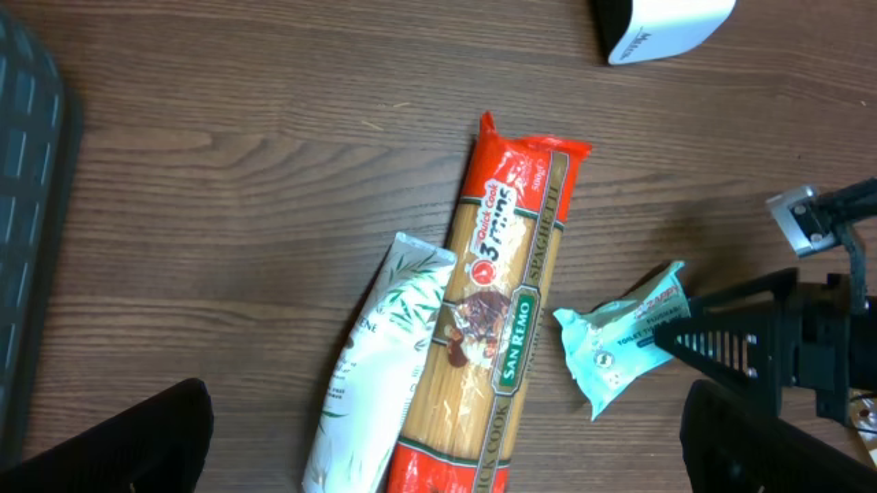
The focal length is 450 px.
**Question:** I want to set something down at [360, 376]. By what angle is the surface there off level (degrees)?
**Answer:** 8

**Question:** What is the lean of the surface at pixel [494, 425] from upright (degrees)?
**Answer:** 73

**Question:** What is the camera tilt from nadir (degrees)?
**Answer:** 9

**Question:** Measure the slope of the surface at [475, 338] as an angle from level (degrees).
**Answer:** 8

